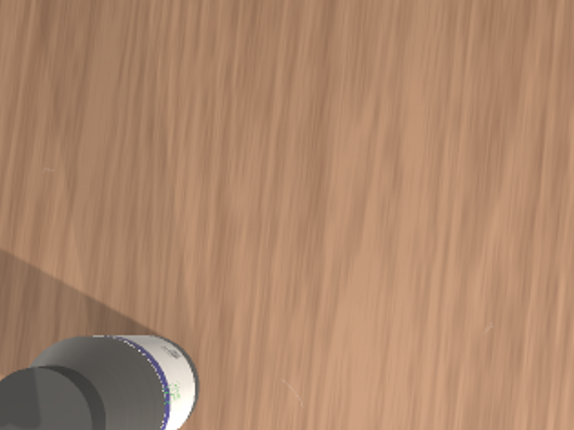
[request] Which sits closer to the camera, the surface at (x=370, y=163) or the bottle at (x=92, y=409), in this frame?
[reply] bottle at (x=92, y=409)
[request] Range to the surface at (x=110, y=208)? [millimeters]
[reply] 313
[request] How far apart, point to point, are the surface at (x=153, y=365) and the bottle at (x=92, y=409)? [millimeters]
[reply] 56
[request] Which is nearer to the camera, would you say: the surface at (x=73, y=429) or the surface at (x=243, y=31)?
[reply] surface at (x=73, y=429)
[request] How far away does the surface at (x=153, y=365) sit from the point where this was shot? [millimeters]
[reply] 220
